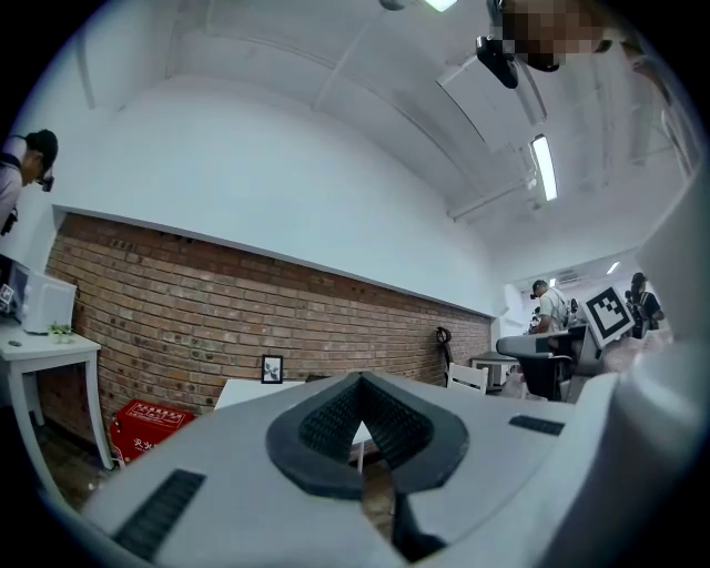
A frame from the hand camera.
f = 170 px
Compare the depth of the spot at [433, 371] and the spot at [216, 355]; which is closer to the camera?

The spot at [216, 355].

Which object lies further away from the lens, the spot at [266, 324] or the spot at [336, 188]?

The spot at [336, 188].

Which is closest to the camera between the spot at [401, 365] and the spot at [436, 229]?

The spot at [401, 365].

Report the depth value at the spot at [446, 398]. In millimeters, please.

67 mm.

